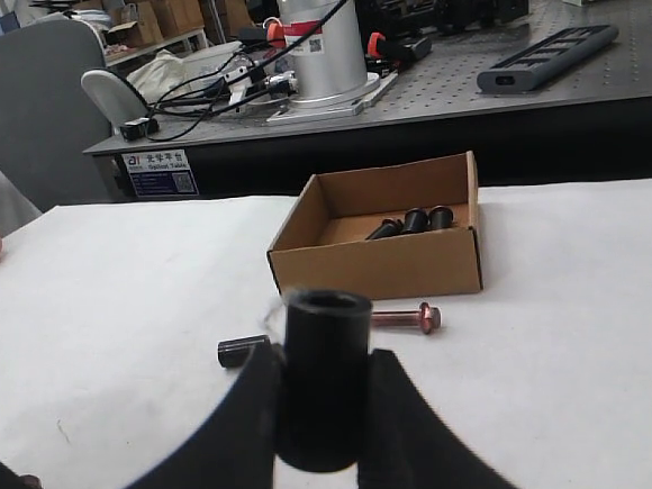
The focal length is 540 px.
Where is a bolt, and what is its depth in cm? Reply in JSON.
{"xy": [425, 319], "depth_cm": 33.8}
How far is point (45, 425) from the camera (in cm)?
35.7
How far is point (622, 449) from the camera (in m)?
0.243
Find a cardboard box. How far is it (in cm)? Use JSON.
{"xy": [135, 28], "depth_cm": 260.5}
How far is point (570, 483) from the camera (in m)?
0.235
